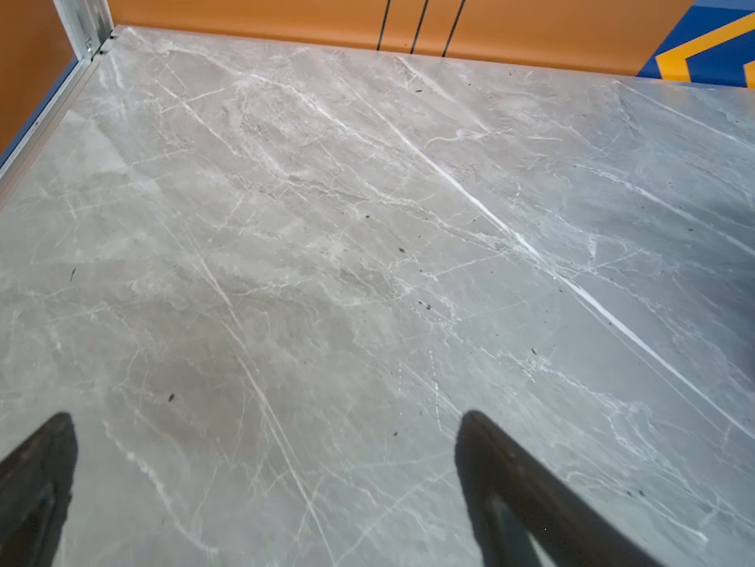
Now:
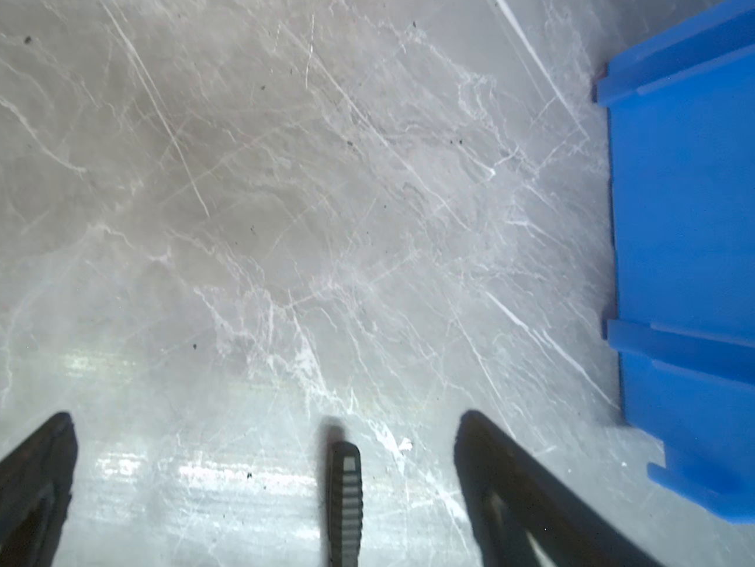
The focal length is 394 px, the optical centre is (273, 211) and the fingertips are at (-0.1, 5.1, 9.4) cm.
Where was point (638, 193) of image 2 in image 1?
out of view
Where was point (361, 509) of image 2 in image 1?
out of view
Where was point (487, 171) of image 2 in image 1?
[694, 535]
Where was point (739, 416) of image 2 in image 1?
out of view
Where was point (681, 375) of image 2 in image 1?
out of view
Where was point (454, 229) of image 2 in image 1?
out of view
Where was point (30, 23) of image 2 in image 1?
[174, 380]
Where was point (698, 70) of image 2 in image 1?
out of view
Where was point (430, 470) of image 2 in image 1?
out of view
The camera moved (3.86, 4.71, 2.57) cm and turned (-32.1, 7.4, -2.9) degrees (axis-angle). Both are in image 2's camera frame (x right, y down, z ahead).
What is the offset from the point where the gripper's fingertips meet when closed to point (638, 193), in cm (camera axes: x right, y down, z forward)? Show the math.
Same point in image 1: out of view, so can't triangulate
Depth ≈ 22.6 cm
Right of the camera = (x − centre x) × depth ÷ focal length = (638 − 273) × 22.6 ÷ 394 = 20.9 cm
Down from the camera = (y − centre y) × depth ÷ focal length = (193 − 211) × 22.6 ÷ 394 = -1.0 cm
Offset = (right, down, depth) − fingertips = (20.9, -1.0, 22.6) − (-0.1, 5.1, 9.4) = (21.0, -6.1, 13.2) cm
Is that point where the fingertips would close? no
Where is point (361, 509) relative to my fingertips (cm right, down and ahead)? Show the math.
Same point in image 1: out of view, so can't triangulate
Depth ≈ 19.4 cm
Right of the camera ≈ 4.4 cm
Down from the camera ≈ 13.8 cm
Offset = (right, down, depth) − fingertips = (4.4, 13.8, 19.4) − (-0.1, 5.1, 9.4) = (4.5, 8.7, 10.0) cm
Is that point where the fingertips would close? no
